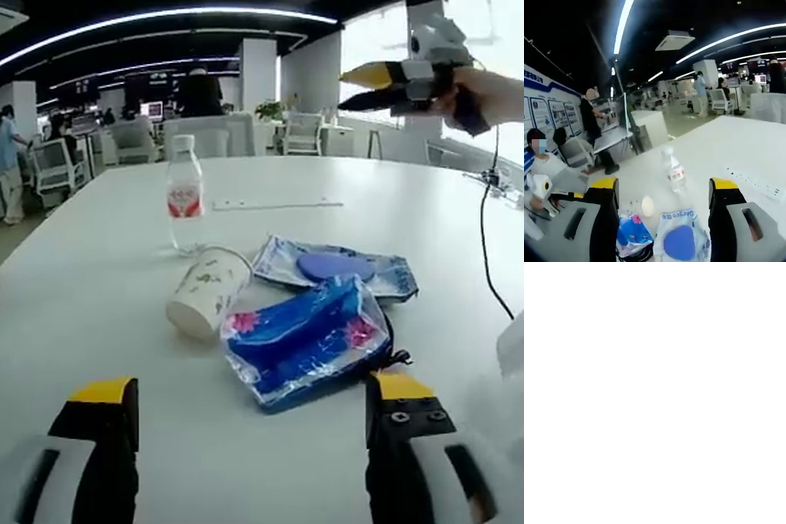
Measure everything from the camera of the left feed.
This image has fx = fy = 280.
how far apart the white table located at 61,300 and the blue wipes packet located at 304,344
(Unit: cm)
31.7

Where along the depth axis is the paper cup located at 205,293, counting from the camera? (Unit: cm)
24.6

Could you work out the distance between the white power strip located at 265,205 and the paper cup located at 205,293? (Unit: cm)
38.6

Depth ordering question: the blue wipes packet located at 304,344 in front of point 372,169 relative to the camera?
yes

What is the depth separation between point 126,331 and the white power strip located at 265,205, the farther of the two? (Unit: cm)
32.6

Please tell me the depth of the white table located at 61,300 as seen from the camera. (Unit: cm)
30.1

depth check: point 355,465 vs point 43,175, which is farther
point 43,175

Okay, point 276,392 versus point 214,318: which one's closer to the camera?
point 276,392

